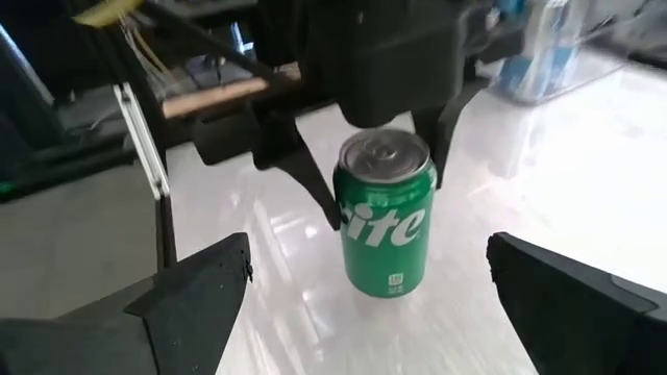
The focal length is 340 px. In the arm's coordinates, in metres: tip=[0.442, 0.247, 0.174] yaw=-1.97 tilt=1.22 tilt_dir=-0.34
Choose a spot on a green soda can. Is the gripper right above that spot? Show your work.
Green soda can: at (386, 234)
Spot straight below the gripper: below the image
Error right in the image ≈ 0.006 m
Error up in the image ≈ 0.066 m
Image right, in the arm's axes = (cos(yaw), sin(yaw)) = (cos(-1.97), sin(-1.97)) = (-0.389, -0.921)
Image up, in the arm's axes = (-sin(yaw), cos(yaw)) = (0.921, -0.389)
Move = error right * image right + error up * image up = 0.006 * (-0.389, -0.921) + 0.066 * (0.921, -0.389) = (0.058, -0.031) m
Goal = tip + move = (0.442, 0.247) + (0.058, -0.031) = (0.500, 0.216) m
Length of the move = sqrt(0.058^2 + (-0.031)^2) = 0.066 m
Lined up (within 0.02 m)? 0.066 >= 0.02, so no
